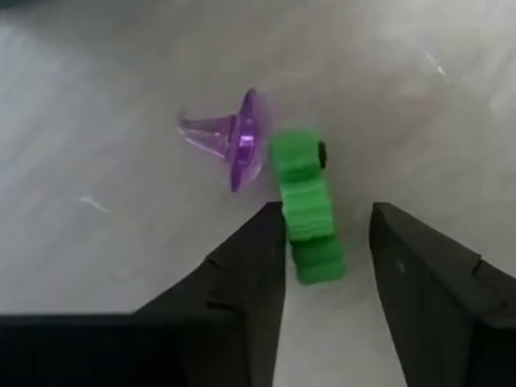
Compared with the purple trinket @ (233,139), the jaws are further to the right in the image.
In image terms, the vertical direction the green trinket @ (307,205) must move to reach the purple trinket @ (233,139) is up.
